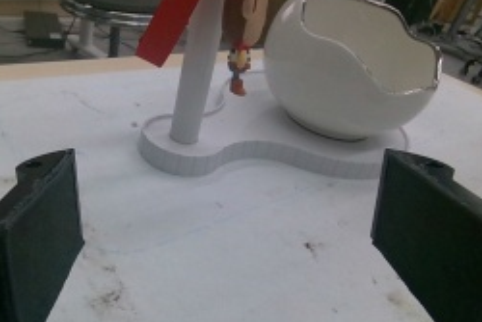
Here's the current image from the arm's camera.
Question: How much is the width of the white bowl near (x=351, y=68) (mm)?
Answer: Maybe 125 mm.

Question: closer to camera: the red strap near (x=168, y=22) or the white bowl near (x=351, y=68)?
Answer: It looks like the red strap is nearer.

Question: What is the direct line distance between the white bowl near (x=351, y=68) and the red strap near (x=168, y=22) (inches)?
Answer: approx 5.2 in

